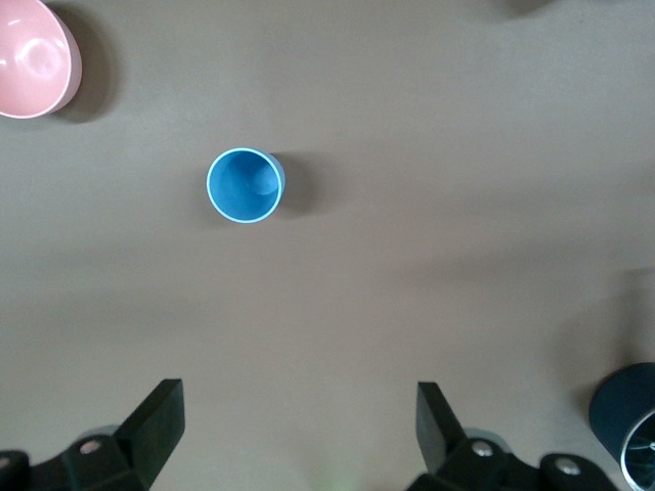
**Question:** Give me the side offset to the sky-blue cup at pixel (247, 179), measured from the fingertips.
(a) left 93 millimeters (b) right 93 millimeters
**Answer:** a

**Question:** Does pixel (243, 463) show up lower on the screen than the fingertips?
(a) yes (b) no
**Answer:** a

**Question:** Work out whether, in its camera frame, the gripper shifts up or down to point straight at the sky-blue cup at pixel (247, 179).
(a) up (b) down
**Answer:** a

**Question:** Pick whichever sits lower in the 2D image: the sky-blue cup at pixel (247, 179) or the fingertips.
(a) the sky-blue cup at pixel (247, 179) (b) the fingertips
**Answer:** b

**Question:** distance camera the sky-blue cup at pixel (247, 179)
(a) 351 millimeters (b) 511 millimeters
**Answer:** b

